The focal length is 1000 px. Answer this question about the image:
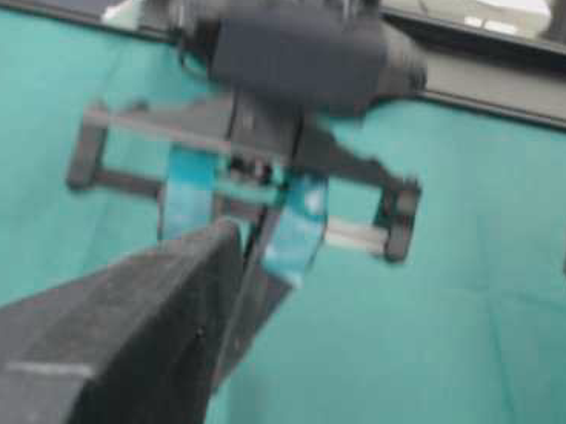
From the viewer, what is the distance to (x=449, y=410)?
0.51 m

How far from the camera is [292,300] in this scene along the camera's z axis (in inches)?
21.67

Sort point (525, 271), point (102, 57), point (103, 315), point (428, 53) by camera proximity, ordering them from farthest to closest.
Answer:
point (428, 53) > point (102, 57) > point (525, 271) > point (103, 315)

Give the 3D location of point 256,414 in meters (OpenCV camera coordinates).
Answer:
(-0.013, 0.095, 0.471)

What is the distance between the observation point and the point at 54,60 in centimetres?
72.2

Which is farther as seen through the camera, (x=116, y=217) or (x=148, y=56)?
(x=148, y=56)

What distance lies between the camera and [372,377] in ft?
1.68

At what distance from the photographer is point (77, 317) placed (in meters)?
0.10

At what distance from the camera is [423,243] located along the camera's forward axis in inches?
24.83

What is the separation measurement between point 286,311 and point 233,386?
7.0 centimetres

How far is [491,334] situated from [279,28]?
30.5cm

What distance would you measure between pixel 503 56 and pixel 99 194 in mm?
495

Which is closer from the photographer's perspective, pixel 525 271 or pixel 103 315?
pixel 103 315

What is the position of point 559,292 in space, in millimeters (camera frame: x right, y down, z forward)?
(173, 51, 621)

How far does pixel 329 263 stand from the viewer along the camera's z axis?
0.59m

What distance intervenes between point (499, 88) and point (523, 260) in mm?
277

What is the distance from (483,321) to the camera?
0.58m

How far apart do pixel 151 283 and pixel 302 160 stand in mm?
244

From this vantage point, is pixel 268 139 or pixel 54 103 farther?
pixel 54 103

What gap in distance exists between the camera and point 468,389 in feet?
1.71

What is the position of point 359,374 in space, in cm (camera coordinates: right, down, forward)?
(3.9, 8.3, 51.2)

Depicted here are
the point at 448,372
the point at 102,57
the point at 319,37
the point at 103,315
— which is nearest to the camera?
the point at 103,315

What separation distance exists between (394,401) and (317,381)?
40 mm
